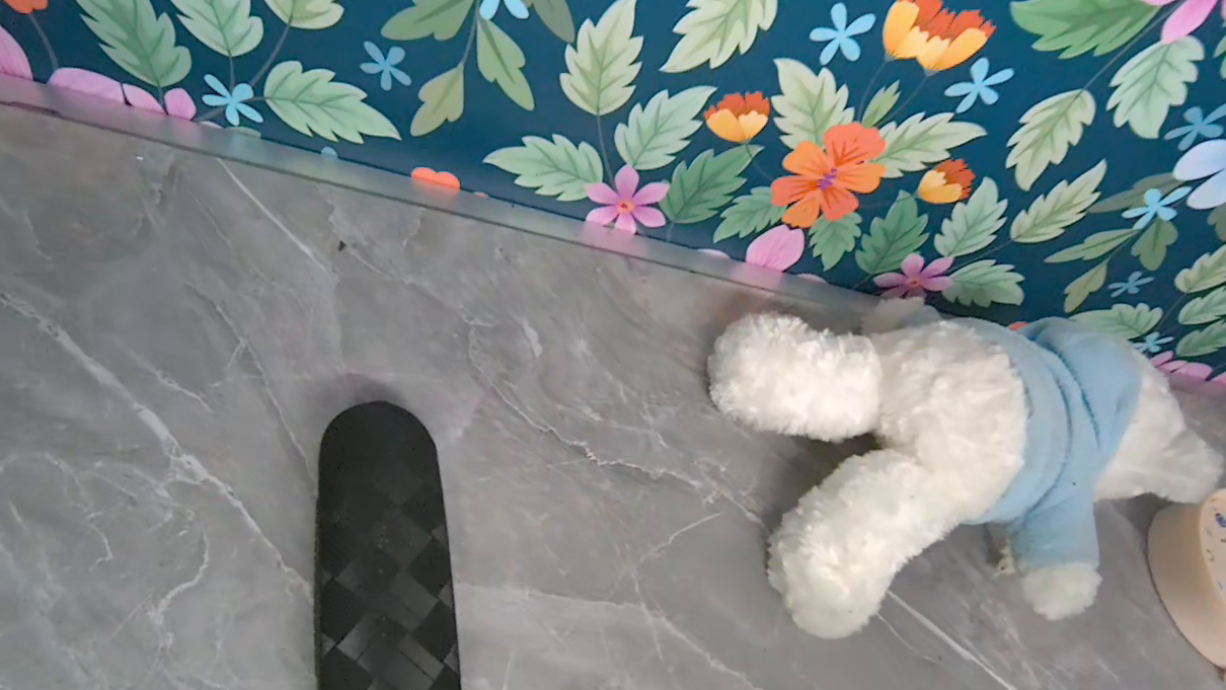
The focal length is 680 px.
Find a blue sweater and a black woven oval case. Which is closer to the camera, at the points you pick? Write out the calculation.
Blue sweater: pixel (1075, 364), depth ≈ 39.7 cm
Black woven oval case: pixel (386, 601), depth ≈ 29.9 cm
Comparison: 29.9 < 39.7
Closer: black woven oval case
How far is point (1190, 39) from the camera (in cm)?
37.0
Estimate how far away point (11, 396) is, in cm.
32.1
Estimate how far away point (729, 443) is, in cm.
43.8
